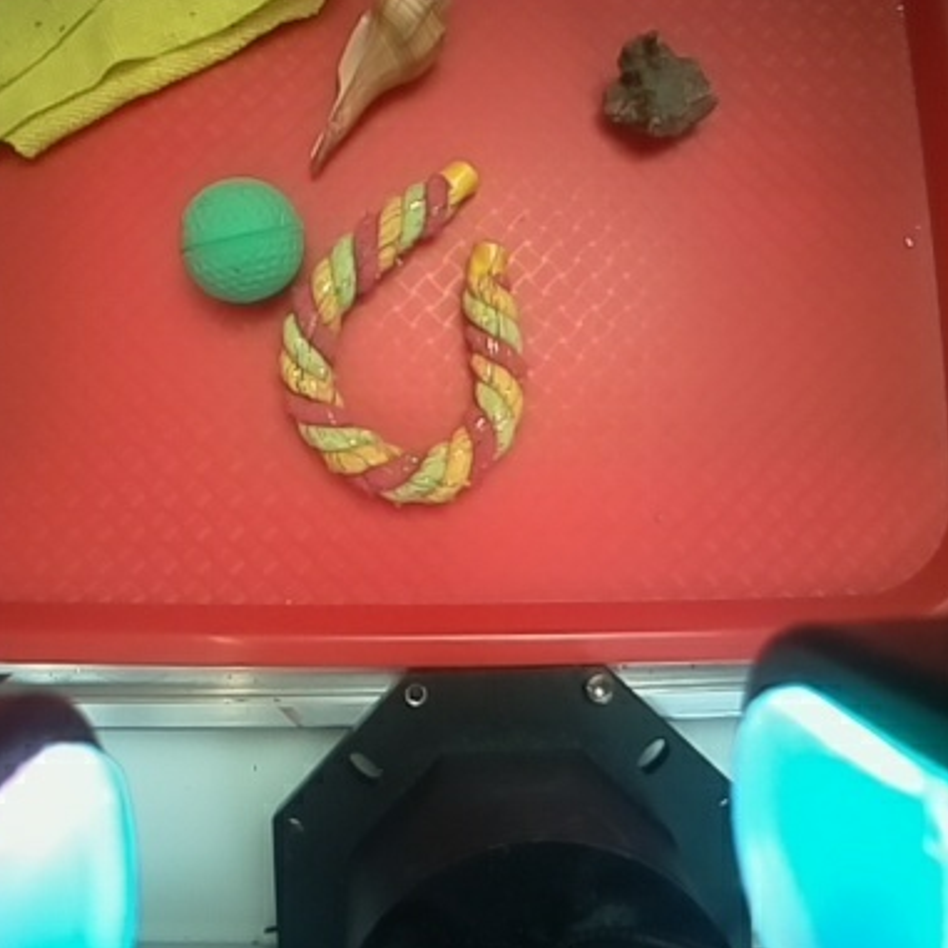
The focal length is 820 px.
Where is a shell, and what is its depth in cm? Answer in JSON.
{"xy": [386, 51], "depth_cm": 27.7}
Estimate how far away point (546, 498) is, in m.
0.29
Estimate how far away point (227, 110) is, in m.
0.30
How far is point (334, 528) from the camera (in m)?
0.29
